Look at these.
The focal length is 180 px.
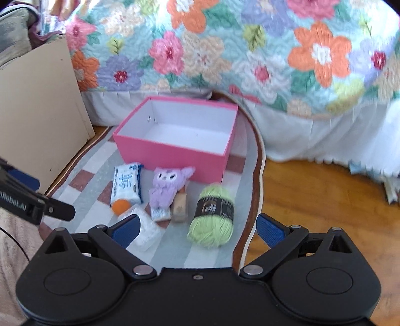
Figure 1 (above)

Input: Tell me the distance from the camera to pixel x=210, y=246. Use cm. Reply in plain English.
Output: The range from the camera to pixel x=210, y=246 is 33.0 cm.
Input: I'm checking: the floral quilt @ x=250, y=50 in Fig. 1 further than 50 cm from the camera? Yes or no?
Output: No.
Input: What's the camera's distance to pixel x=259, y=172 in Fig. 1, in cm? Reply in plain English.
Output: Pixel x=259, y=172 in Fig. 1 is at a depth of 48.8 cm.
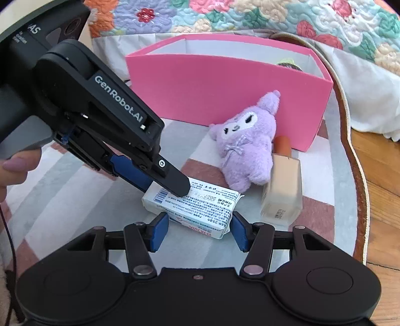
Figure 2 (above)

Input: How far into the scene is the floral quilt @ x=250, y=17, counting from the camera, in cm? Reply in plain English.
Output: The z-distance from the camera to the floral quilt @ x=250, y=17 is 29.2 cm.
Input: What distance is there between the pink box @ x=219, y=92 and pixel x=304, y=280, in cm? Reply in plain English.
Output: Straight-line distance, the pink box @ x=219, y=92 to pixel x=304, y=280: 21.9 cm.
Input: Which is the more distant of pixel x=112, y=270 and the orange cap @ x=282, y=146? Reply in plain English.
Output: Measured from the camera, the farther of pixel x=112, y=270 and the orange cap @ x=282, y=146 is the orange cap @ x=282, y=146.
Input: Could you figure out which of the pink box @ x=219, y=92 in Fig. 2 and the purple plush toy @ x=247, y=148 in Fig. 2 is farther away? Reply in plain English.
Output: Of the pink box @ x=219, y=92 in Fig. 2 and the purple plush toy @ x=247, y=148 in Fig. 2, the one sitting further away is the pink box.
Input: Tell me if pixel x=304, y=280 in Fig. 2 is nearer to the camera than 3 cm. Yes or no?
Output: No.
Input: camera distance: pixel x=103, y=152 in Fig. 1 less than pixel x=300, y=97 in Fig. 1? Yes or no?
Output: No.
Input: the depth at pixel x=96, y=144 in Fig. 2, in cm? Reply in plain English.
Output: Looking through the camera, pixel x=96, y=144 in Fig. 2 is about 14.7 cm away.
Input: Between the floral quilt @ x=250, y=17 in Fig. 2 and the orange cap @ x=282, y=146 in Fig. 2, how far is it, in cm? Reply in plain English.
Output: distance from the orange cap @ x=282, y=146 in Fig. 2 to the floral quilt @ x=250, y=17 in Fig. 2 is roughly 32.4 cm
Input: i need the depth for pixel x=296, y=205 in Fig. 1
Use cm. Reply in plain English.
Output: Along the camera's viewing axis, pixel x=296, y=205 in Fig. 1 is 42.3 cm out.
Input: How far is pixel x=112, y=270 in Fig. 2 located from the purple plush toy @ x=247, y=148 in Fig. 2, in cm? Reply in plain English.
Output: The Euclidean distance from pixel x=112, y=270 in Fig. 2 to the purple plush toy @ x=247, y=148 in Fig. 2 measures 15.5 cm.
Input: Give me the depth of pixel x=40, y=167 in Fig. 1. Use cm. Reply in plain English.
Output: The camera's distance to pixel x=40, y=167 in Fig. 1 comes out to 40.0 cm.
